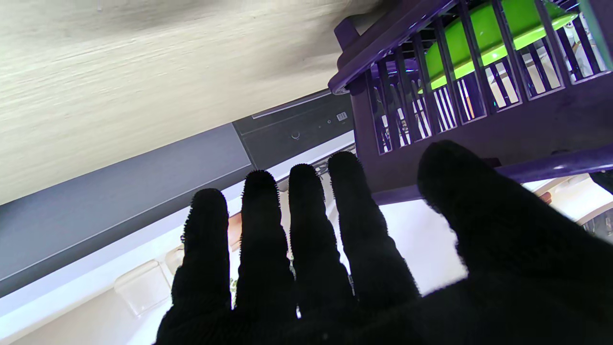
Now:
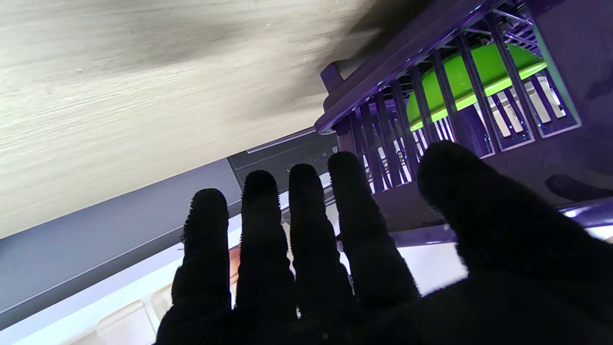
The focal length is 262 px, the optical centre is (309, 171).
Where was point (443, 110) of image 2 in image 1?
[469, 63]
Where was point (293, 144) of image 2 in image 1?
[299, 110]
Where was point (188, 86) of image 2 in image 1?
[204, 37]
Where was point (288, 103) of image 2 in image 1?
[299, 63]
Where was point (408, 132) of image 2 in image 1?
[428, 88]
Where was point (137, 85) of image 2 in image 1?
[154, 31]
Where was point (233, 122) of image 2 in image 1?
[244, 82]
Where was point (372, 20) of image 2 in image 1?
out of view
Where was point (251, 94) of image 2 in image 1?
[264, 49]
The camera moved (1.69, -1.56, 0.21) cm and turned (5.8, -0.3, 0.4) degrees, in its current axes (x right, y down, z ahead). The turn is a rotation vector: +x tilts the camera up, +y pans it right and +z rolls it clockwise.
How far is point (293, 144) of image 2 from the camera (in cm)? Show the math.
Same point in image 1: (299, 110)
Lens distortion: small
Without the rotation = (299, 110) rotated by (-5.8, 0.3, -0.4) degrees = (300, 137)
Shift in x = 300 - 293 = 7 px, too small to triangulate
Depth ~ 58.6 cm
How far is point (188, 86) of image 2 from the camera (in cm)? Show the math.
Same point in image 1: (204, 37)
Lens distortion: small
Without the rotation = (204, 37) rotated by (-5.8, 0.3, -0.4) degrees = (209, 70)
Shift in x = 209 - 188 = 21 px
Pixels from centre = 209 - 309 = -100 px
Depth = (focal length * move right - pixels from centre * move ahead) / shift = (262 * 1.69 - (-100) * 0.21) / 21 = (442.78 - (-21)) / 21 = 463.78 / 21 = 22.1 cm
